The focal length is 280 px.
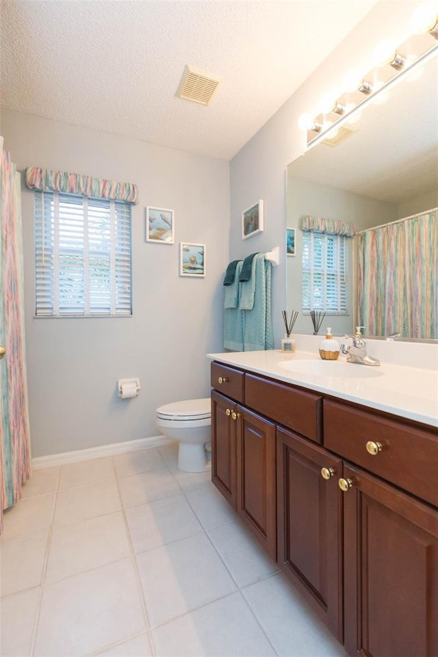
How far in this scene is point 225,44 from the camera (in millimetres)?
1446

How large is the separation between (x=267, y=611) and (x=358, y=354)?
1012 millimetres

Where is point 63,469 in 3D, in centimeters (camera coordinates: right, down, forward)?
(-110, 99, 200)

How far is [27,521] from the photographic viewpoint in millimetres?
1459

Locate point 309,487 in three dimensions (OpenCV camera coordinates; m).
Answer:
(0.29, 0.50, 0.90)

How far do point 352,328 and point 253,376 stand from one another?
1.91ft

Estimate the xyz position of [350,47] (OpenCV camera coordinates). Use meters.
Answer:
(0.65, -1.38, 1.39)

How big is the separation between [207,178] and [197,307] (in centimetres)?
113

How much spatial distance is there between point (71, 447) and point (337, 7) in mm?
2954

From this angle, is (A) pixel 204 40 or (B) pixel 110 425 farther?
(B) pixel 110 425

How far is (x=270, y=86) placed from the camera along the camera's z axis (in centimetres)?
171

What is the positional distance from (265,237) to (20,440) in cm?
203

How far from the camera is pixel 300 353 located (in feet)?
5.43

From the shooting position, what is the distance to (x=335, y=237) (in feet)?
4.91

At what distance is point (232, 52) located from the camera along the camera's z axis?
1.49m

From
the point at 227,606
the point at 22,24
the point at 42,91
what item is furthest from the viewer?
the point at 42,91

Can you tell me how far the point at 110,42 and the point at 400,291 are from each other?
1855 millimetres

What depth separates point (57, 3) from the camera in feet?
4.16

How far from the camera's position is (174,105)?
1.85 metres

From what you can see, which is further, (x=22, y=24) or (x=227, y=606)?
(x=22, y=24)

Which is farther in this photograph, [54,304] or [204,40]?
[54,304]

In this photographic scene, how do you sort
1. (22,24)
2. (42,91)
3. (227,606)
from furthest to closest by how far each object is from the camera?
1. (42,91)
2. (22,24)
3. (227,606)

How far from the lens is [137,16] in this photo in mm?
1318
